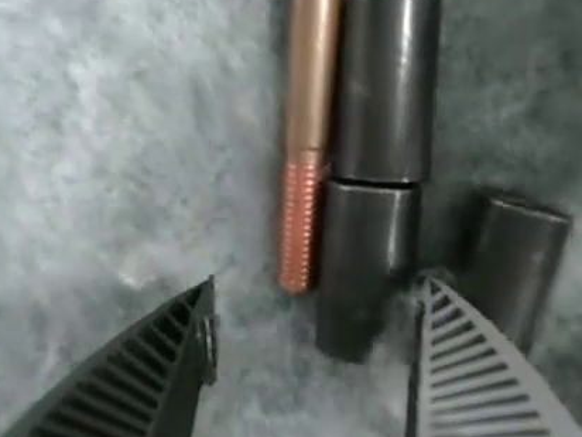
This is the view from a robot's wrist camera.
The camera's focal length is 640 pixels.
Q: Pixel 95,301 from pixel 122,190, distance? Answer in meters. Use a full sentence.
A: A string stretched from pixel 95,301 to pixel 122,190 would measure 0.026 m.
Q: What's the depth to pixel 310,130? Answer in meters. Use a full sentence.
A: The estimated depth of pixel 310,130 from the camera is 0.121 m.
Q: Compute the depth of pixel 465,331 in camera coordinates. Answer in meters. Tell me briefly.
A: Pixel 465,331 sits 0.109 m from the camera.
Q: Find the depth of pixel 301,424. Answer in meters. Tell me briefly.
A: The camera depth at pixel 301,424 is 0.139 m.
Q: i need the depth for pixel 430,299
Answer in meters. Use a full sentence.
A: In this image, the depth of pixel 430,299 is roughly 0.115 m.
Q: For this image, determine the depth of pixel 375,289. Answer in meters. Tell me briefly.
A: Looking through the camera, pixel 375,289 is about 0.118 m away.
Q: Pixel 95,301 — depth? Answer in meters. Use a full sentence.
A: In this image, the depth of pixel 95,301 is roughly 0.140 m.
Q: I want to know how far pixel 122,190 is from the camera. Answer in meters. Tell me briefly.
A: The z-distance from the camera to pixel 122,190 is 0.135 m.
